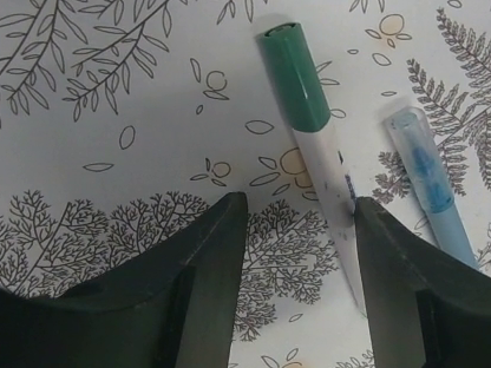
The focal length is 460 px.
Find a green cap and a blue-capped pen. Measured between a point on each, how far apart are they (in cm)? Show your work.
Green cap: pixel (287, 57), depth ≈ 13.1 cm
Blue-capped pen: pixel (408, 127), depth ≈ 14.9 cm
Gap in the image plane ≈ 4.3 cm
Depth gap = 14.9 - 13.1 = 1.8 cm
Straight-line distance = sqrt(gap in the image plane^2 + depth gap^2) = sqrt(4.3^2 + 1.8^2) = 4.7 cm
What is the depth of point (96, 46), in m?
0.121
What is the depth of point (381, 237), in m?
0.108
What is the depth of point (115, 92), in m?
0.127
